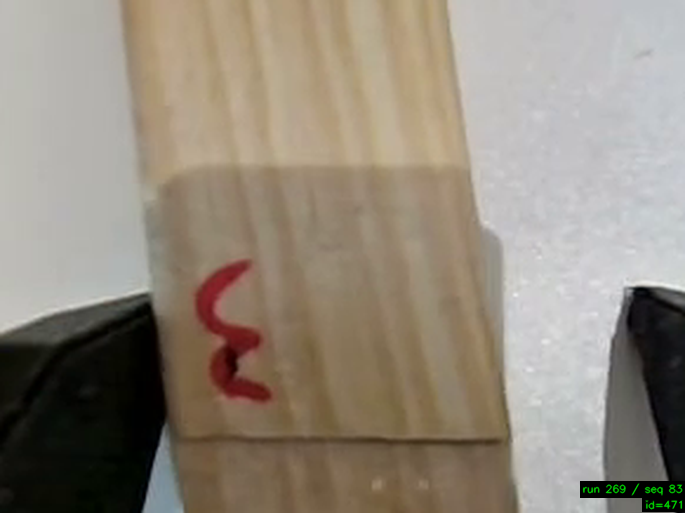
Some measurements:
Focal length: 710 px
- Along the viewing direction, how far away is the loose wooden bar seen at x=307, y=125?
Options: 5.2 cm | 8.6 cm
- 8.6 cm
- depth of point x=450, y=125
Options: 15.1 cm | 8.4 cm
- 8.4 cm
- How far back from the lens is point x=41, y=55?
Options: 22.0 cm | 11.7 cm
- 11.7 cm
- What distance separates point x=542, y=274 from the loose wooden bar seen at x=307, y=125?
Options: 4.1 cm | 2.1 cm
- 4.1 cm
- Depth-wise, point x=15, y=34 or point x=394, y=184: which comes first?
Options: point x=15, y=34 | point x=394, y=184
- point x=394, y=184
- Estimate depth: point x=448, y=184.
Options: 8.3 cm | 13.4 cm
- 8.3 cm
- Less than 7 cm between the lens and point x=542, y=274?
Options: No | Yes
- No
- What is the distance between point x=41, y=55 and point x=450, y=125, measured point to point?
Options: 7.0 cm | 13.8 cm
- 7.0 cm
